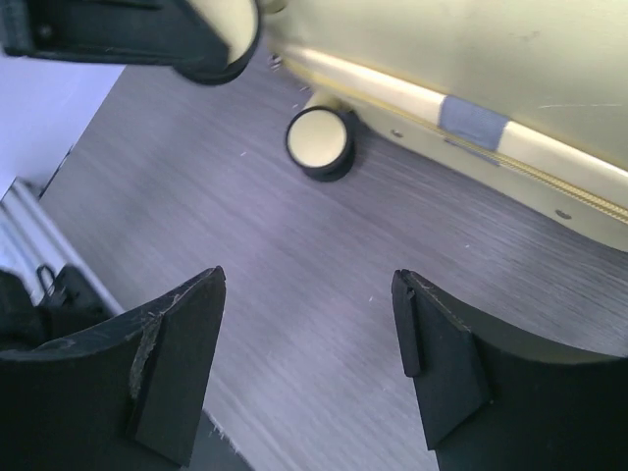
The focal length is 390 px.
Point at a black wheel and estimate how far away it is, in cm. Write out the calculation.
Position in the image: (321, 132)
Endpoints: (286, 143), (353, 143)
Apparent size = 353 - 286 = 67 px
Actual size ≈ 5.8 cm
Depth = focal length * actual size / apparent size = 390 * 5.8 / 67 = 33.8 cm
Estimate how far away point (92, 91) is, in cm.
55.4
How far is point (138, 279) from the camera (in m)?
0.423
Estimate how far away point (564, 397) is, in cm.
5.3
